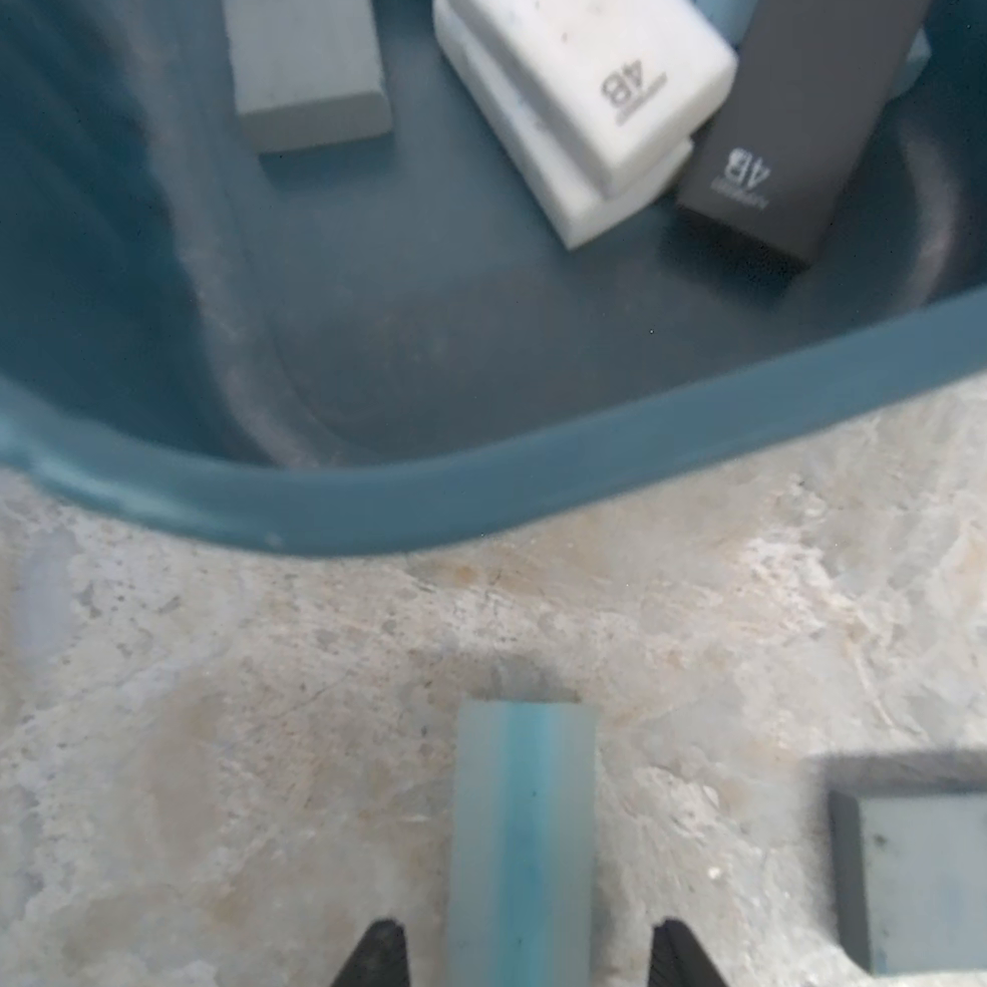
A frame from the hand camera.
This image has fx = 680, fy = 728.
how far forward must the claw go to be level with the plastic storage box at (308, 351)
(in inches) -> 2.2 in
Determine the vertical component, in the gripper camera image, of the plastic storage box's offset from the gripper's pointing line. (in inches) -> up 2.6 in
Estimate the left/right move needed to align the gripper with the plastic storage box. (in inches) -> left 1.5 in
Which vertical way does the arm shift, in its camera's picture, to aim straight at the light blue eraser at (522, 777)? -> up
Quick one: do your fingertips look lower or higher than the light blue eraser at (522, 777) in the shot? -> lower
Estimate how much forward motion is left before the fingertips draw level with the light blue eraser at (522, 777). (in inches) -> 0.5 in
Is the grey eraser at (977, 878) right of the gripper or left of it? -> right
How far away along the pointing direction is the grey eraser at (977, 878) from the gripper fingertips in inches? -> 0.4 in
